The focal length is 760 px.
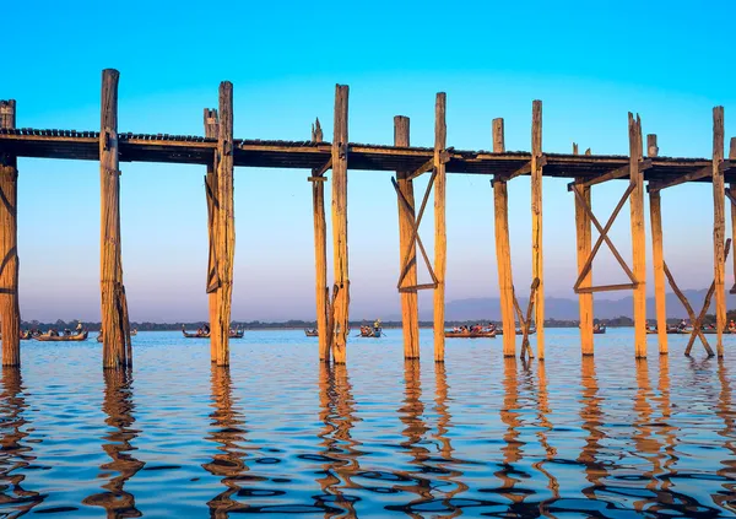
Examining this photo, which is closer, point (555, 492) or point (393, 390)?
point (555, 492)

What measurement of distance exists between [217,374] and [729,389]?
13211mm

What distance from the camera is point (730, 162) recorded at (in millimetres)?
26828

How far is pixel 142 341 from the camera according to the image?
7700 centimetres

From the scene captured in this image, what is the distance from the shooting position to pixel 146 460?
8.20 metres

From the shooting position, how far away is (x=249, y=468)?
772 cm

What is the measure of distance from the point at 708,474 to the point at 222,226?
56.2 ft

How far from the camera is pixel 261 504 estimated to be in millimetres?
6219

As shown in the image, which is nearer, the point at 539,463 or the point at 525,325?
the point at 539,463

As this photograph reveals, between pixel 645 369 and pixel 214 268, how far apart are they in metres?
13.6

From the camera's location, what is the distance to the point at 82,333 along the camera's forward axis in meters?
72.8

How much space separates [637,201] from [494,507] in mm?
21489

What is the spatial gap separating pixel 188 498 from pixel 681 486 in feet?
14.1

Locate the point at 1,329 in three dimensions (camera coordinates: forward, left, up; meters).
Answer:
(23.06, 11.11, -2.12)

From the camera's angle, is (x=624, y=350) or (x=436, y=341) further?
(x=624, y=350)

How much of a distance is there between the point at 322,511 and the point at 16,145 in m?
19.2

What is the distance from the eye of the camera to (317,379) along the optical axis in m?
19.9

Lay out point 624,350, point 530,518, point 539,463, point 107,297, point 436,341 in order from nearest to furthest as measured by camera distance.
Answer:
point 530,518 → point 539,463 → point 107,297 → point 436,341 → point 624,350

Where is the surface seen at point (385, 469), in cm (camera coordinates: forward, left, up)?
(754, -18, -208)

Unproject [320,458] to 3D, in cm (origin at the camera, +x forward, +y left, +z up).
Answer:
(823, 51, -215)

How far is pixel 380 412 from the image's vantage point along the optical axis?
12.3m

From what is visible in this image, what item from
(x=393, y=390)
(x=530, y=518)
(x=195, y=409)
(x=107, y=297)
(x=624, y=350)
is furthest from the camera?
(x=624, y=350)

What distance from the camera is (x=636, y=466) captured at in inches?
297
